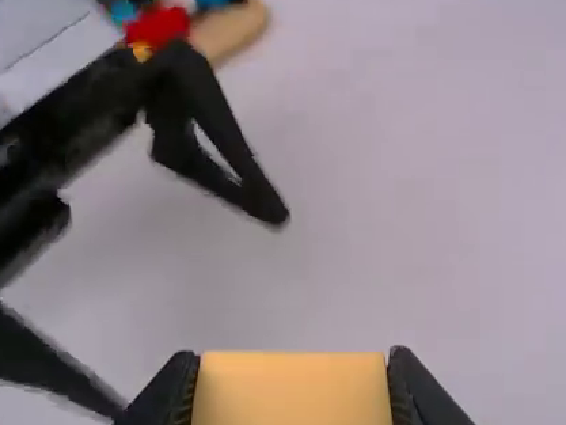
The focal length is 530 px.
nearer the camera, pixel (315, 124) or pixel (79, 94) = Pixel (79, 94)
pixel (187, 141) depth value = 24.1 cm
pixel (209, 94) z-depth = 21.2 cm
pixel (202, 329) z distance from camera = 33.0 cm
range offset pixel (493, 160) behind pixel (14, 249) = 12.2 cm
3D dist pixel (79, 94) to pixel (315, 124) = 22.8 cm
